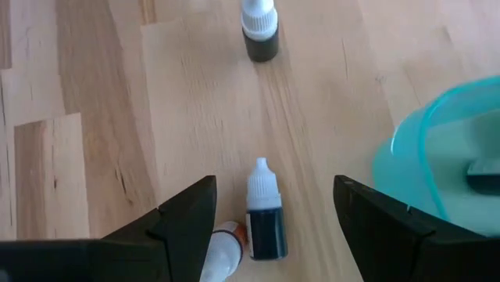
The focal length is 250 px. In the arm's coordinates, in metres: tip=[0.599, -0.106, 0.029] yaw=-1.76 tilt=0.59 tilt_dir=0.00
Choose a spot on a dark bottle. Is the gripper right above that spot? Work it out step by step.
Dark bottle: pixel (266, 217)
Spot straight below the gripper: (277, 186)
Error right in the image ≈ -0.005 m
Error up in the image ≈ -0.014 m
Image right, in the arm's axes = (cos(yaw), sin(yaw)) = (cos(-1.76), sin(-1.76)) = (-0.188, -0.982)
Image up, in the arm's axes = (-sin(yaw), cos(yaw)) = (0.982, -0.188)
Move = error right · image right + error up · image up = -0.005 · (-0.188, -0.982) + (-0.014) · (0.982, -0.188) = (-0.013, 0.008) m
Target = tip + move = (0.599, -0.106) + (-0.013, 0.008) = (0.586, -0.098) m
Distance to move = √((-0.013)² + 0.008²) = 0.015 m
Lined up (within 0.02 m)? 0.015 < 0.02, so yes
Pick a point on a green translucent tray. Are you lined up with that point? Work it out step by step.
Green translucent tray: pixel (437, 149)
Spot straight below the gripper: (277, 186)
Error right in the image ≈ 0.083 m
Error up in the image ≈ 0.018 m
Image right, in the arm's axes = (cos(yaw), sin(yaw)) = (cos(-1.76), sin(-1.76)) = (-0.188, -0.982)
Image up, in the arm's axes = (-sin(yaw), cos(yaw)) = (0.982, -0.188)
Move = error right · image right + error up · image up = 0.083 · (-0.188, -0.982) + 0.018 · (0.982, -0.188) = (0.002, -0.085) m
Target = tip + move = (0.599, -0.106) + (0.002, -0.085) = (0.601, -0.191) m
Distance to move = √(0.002² + (-0.085)²) = 0.085 m
Lined up (within 0.02 m)? 0.085 ≥ 0.02, so no
